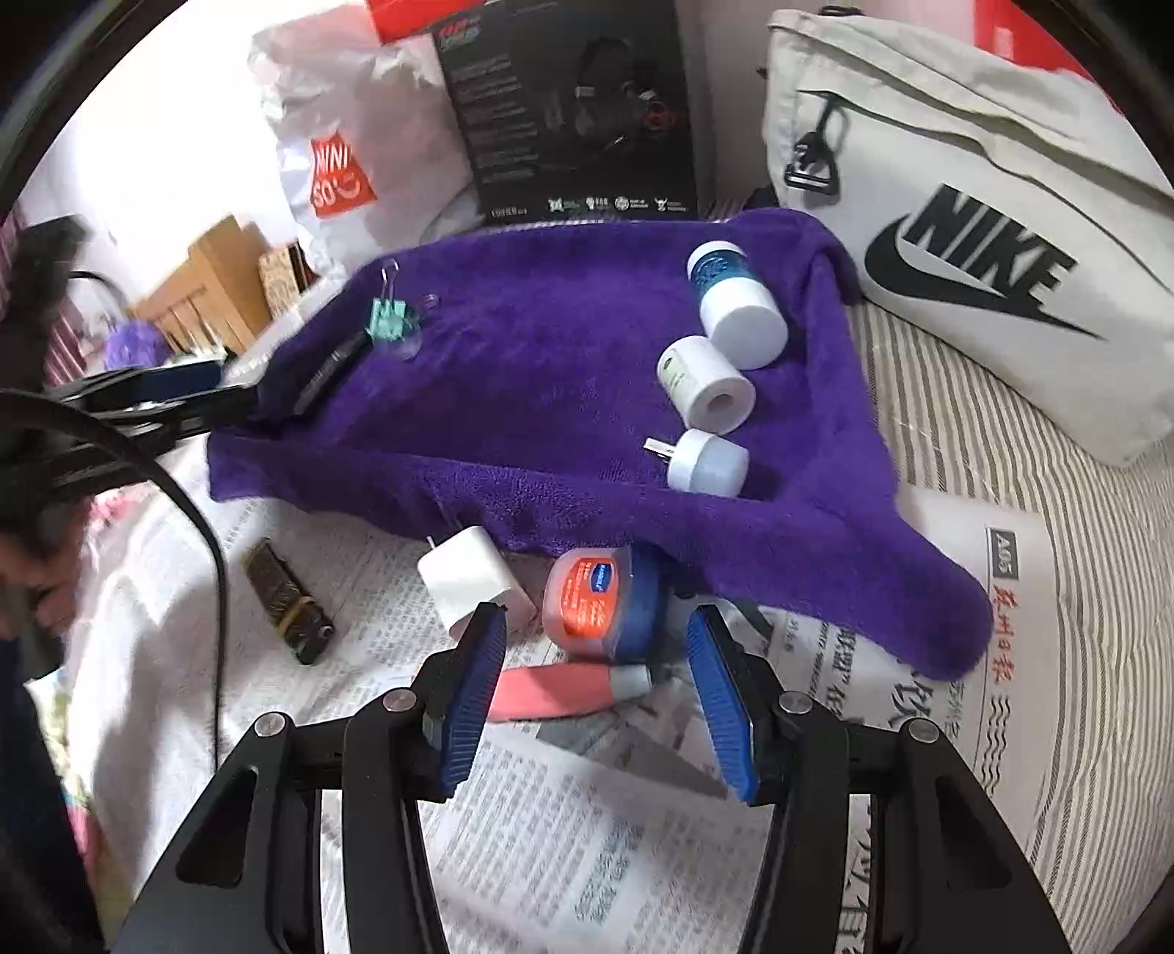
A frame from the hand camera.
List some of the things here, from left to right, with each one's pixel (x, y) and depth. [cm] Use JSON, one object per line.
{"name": "black lighter", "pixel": [299, 620], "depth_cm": 14.9}
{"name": "green binder clip", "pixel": [394, 326], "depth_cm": 26.3}
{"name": "white tape roll", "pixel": [467, 570], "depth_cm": 13.4}
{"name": "purple towel", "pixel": [524, 412], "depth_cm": 20.1}
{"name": "pink tube", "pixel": [566, 689], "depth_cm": 12.1}
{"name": "white power adapter", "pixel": [700, 461], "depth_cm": 14.2}
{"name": "white tape roll", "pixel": [709, 394], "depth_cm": 15.7}
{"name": "white plastic bottle", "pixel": [739, 315], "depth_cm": 17.1}

